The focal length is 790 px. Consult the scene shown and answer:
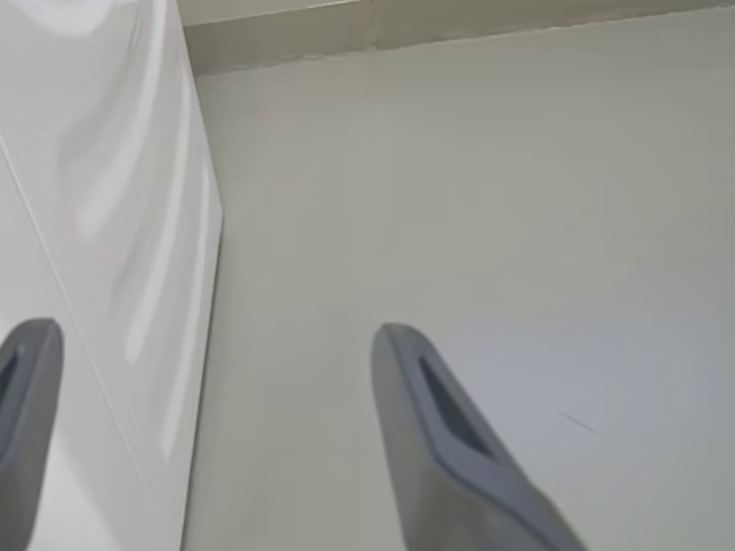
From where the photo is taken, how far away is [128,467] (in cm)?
41.5

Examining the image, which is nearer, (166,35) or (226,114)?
(166,35)

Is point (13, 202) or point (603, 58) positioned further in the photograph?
point (603, 58)

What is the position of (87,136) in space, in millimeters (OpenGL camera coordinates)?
(-139, 69, -378)

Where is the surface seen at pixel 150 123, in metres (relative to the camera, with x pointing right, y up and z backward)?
(-0.141, 0.100, -0.508)

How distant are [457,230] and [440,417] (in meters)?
0.651

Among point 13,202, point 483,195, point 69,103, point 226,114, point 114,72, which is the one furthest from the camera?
point 226,114

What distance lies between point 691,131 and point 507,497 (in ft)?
2.658

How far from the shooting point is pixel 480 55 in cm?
97.6

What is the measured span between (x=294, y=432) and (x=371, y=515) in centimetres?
8.5

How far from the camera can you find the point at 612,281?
0.682 m

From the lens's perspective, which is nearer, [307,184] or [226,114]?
[307,184]

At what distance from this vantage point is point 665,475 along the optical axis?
21.77 inches

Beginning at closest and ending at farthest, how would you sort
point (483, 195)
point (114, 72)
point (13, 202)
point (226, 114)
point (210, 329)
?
point (13, 202), point (114, 72), point (210, 329), point (483, 195), point (226, 114)

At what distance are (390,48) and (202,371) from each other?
0.540m

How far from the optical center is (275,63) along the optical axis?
0.994 meters

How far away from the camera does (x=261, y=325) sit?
2.186 feet

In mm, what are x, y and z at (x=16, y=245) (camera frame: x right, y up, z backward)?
(-136, 11, -292)

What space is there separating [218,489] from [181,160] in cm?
24.4

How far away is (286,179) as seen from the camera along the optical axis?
32.02 inches

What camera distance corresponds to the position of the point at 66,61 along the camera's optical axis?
354 millimetres

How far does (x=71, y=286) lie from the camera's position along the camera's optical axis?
1.132 feet

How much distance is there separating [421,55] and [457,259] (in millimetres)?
370
